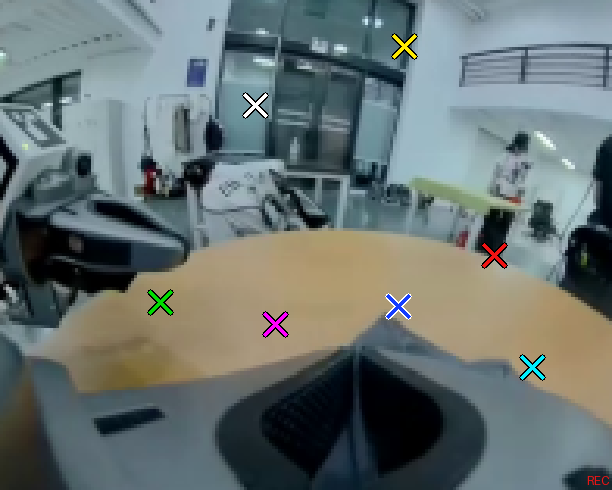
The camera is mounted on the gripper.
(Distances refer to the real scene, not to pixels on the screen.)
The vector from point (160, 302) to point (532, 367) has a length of 50.4 cm.
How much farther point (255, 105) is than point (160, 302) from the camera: 329.5 cm.
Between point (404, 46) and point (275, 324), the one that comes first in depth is point (275, 324).
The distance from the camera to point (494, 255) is 212.0 cm.
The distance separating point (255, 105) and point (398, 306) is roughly 431.7 cm.
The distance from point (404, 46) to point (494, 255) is 460.2 cm.
